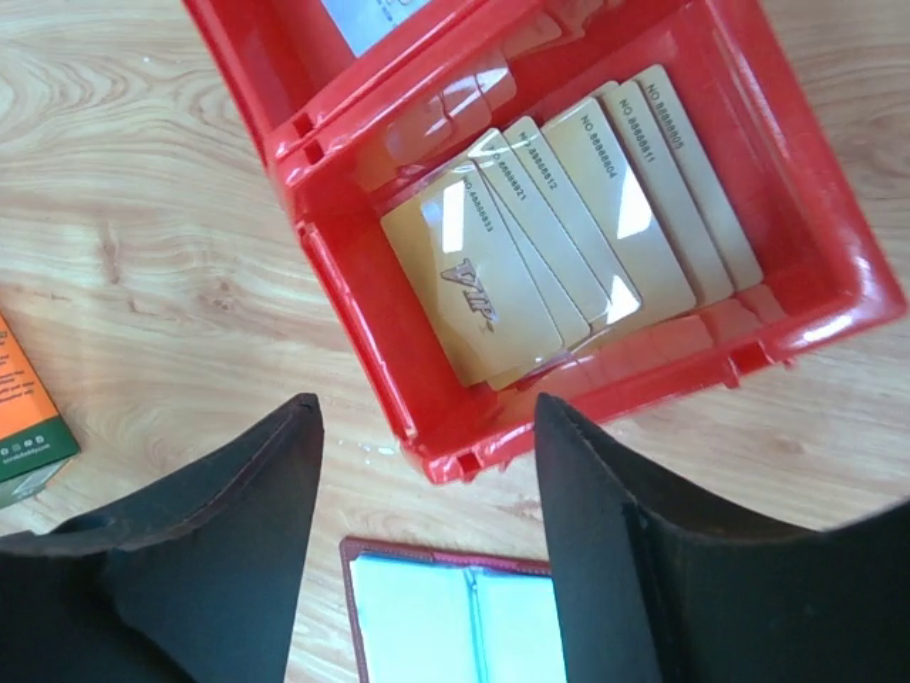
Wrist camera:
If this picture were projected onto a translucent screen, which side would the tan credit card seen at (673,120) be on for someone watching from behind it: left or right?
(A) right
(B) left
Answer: B
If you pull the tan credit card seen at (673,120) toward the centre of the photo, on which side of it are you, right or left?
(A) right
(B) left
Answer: B
